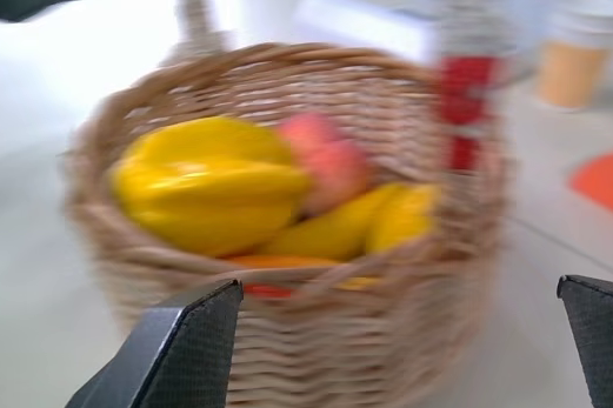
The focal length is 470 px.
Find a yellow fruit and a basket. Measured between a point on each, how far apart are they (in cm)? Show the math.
Yellow fruit: pixel (215, 184), depth ≈ 19.2 cm
Basket: pixel (331, 358), depth ≈ 15.8 cm
Gap across the image ≈ 8.2 cm
Depth gap = 19.2 - 15.8 = 3.4 cm
Straight-line distance = √(gap across the image² + depth gap²) = √(8.2² + 3.4²) = 8.9 cm
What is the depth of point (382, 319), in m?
0.15
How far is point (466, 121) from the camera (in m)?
0.13
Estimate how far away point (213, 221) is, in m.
0.20
